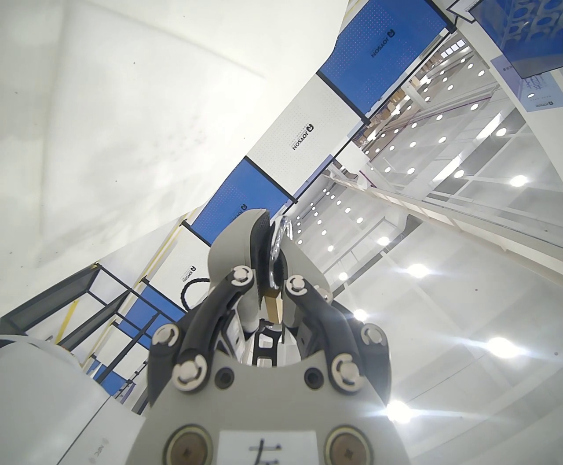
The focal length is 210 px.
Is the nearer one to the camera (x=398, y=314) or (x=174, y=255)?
(x=174, y=255)

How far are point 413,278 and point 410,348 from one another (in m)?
2.482

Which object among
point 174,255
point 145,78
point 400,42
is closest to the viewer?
point 145,78

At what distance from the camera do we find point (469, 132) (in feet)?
24.081

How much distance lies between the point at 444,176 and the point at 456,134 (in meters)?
1.797

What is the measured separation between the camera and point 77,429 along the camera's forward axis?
29.8cm

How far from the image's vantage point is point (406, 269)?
8.172 m

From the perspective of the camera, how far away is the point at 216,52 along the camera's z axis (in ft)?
0.631

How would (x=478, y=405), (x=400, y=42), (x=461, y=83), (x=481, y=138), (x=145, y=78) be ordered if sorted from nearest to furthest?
(x=145, y=78) → (x=400, y=42) → (x=478, y=405) → (x=481, y=138) → (x=461, y=83)

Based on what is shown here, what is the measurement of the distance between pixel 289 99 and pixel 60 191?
0.562 m

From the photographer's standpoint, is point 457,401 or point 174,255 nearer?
point 174,255

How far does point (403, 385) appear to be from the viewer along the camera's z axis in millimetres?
6543

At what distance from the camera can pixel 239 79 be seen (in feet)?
0.870

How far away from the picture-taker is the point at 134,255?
2729mm

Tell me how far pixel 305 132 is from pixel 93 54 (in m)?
2.950

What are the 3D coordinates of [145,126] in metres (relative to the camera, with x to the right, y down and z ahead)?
(-0.119, -0.099, 0.190)

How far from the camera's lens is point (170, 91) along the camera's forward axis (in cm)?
18.2

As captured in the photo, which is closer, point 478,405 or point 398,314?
point 478,405

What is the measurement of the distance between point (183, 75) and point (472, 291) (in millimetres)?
8792

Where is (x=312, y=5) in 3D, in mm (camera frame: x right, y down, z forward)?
(52, -304, 261)

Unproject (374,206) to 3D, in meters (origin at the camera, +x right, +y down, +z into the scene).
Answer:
(4.846, -1.250, 10.094)

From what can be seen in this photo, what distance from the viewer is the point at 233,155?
0.543 metres

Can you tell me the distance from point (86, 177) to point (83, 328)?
202.3 cm
